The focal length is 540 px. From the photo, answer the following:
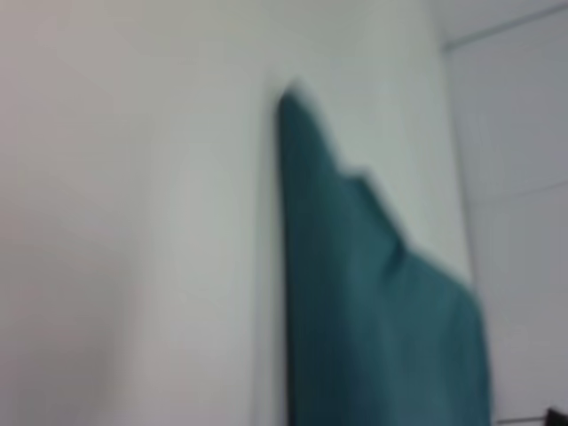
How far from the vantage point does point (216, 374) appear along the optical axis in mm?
219

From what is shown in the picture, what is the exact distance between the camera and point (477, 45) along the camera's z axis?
1144 mm

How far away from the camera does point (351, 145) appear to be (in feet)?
1.50

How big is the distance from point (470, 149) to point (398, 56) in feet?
1.33

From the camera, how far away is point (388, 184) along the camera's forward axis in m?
0.54

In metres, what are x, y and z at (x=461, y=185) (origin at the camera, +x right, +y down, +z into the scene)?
(0.354, -0.059, 1.046)

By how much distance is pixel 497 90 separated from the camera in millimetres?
1082

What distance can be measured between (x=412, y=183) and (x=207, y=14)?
43.7 cm

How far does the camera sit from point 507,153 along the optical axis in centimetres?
102.3

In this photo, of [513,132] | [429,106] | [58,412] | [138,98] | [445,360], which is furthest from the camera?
[513,132]

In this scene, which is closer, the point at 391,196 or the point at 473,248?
the point at 391,196

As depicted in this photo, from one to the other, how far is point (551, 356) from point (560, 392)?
0.06 m

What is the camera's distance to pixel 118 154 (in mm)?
198

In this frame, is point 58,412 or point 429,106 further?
point 429,106

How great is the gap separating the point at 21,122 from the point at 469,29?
44.83 inches

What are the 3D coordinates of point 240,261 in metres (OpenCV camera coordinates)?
(-0.018, 0.021, 0.257)

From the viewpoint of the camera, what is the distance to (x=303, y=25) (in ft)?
1.33
